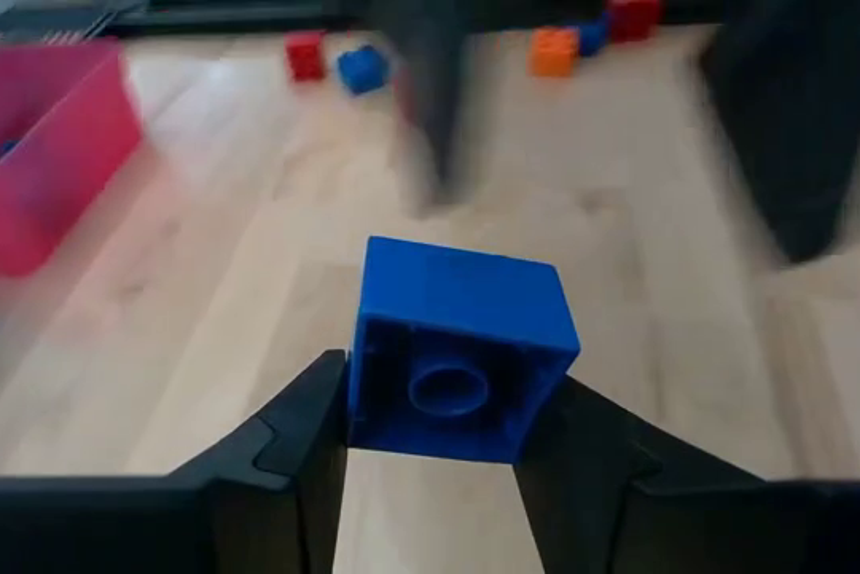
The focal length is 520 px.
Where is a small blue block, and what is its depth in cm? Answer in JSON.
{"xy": [363, 66], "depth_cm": 40.3}
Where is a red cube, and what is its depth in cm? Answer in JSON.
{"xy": [303, 47], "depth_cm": 42.0}
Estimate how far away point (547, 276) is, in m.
0.085
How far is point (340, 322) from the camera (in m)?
0.277
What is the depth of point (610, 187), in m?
0.312
